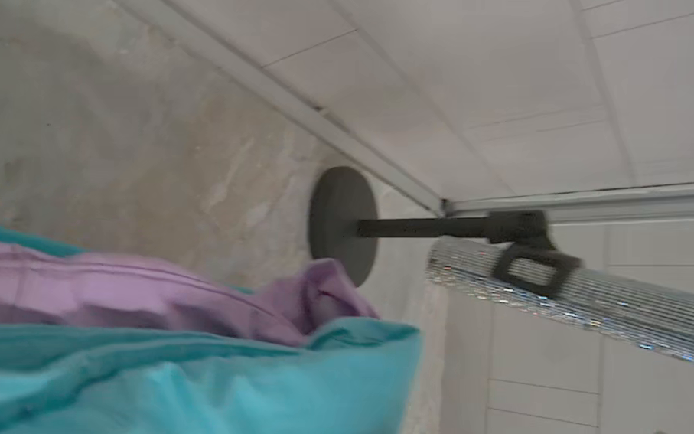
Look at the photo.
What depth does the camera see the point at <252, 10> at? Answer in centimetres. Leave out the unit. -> 35.3
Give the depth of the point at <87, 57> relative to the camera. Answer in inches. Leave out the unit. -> 10.5
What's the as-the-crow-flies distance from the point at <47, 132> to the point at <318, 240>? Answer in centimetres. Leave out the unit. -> 26.4
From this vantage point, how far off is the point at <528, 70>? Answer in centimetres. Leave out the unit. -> 43.9
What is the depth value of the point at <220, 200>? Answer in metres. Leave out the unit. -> 0.362
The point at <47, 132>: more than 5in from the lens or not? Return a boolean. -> true
